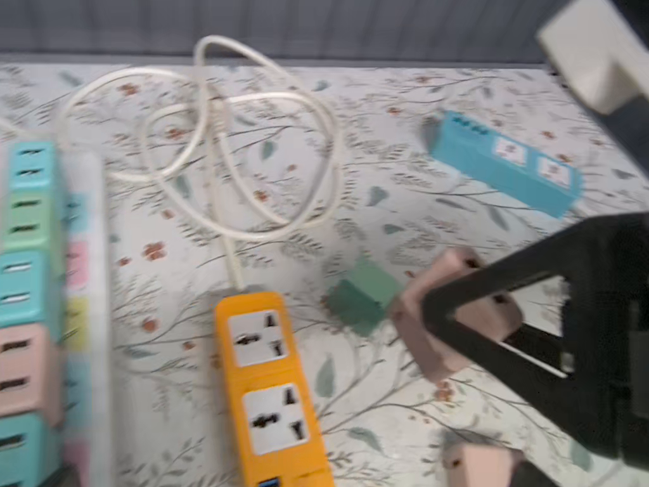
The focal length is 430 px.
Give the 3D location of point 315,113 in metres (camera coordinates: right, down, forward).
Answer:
(-0.011, -0.137, 0.482)

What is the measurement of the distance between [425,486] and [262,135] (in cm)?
32.3

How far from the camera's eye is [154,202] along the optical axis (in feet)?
1.166

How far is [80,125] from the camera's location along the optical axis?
38.2 cm

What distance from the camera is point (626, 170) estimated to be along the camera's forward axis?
0.571 metres

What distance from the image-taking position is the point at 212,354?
0.294 meters

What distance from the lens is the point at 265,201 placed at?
38.8cm

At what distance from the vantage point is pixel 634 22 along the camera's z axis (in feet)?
0.429

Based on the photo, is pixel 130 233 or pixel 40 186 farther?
pixel 130 233

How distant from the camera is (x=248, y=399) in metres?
0.253

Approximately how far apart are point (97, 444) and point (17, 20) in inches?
16.80

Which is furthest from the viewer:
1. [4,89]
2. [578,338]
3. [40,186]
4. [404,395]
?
[4,89]

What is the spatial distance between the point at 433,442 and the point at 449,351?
147 millimetres

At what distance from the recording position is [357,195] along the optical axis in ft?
1.385

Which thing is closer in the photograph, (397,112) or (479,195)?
(479,195)

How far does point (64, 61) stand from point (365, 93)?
1.102 feet

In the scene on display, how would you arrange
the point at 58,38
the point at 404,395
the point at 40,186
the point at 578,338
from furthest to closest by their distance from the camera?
the point at 58,38 → the point at 404,395 → the point at 40,186 → the point at 578,338

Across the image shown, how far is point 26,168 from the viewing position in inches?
9.93

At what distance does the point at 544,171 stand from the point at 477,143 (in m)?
0.075

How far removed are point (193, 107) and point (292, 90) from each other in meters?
0.118

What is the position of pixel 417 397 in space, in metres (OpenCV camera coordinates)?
(0.066, 0.105, 0.317)

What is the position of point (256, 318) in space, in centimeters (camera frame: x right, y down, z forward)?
(-4.7, 4.8, 28.6)

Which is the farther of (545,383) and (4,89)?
(4,89)
